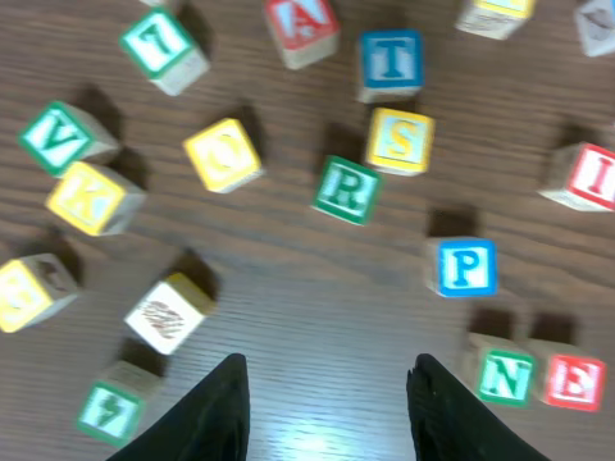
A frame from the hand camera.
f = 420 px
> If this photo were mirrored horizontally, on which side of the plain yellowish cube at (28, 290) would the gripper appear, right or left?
left
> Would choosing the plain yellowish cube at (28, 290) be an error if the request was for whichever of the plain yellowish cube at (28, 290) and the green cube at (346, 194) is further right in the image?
yes
